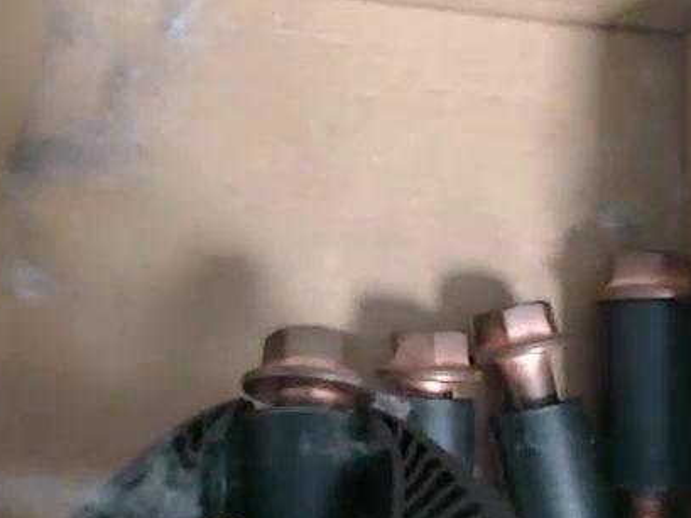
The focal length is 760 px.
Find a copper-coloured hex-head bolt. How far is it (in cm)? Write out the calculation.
Location: (310, 361)
Endpoints: (261, 363), (356, 368)
Size in the image = √((356 − 261)² + (368 − 363)²) = 95 px
Actual size ≈ 1.4 cm
Distance from the camera = focal length × actual size ÷ size in the image = 760 × 1.4 ÷ 95 = 11.2 cm
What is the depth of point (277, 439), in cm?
10.9
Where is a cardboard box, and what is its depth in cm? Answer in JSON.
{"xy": [151, 120], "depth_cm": 16.7}
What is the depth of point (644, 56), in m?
0.172
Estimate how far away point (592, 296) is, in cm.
16.1
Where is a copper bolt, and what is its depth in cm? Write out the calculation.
Location: (516, 336)
Endpoints: (513, 306), (525, 408)
Size in the image = √((525 − 513)² + (408 − 306)²) = 103 px
Actual size ≈ 1.9 cm
Distance from the camera = focal length × actual size ÷ size in the image = 760 × 1.9 ÷ 103 = 14.0 cm
